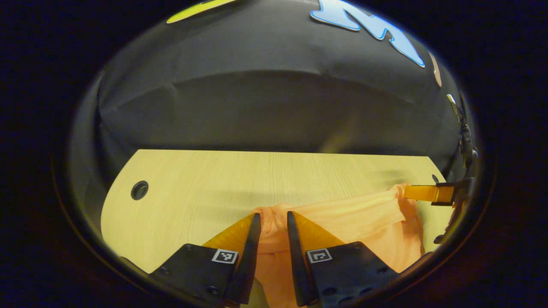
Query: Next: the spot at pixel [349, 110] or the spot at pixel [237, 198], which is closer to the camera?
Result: Comparing the spot at pixel [349, 110] and the spot at pixel [237, 198], the smaller distance from the camera belongs to the spot at pixel [237, 198].
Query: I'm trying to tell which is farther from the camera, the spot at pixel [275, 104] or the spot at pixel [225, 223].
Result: As for the spot at pixel [275, 104] and the spot at pixel [225, 223], the farther away is the spot at pixel [275, 104].
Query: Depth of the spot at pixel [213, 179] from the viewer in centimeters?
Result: The spot at pixel [213, 179] appears at a camera distance of 24.5 centimetres.
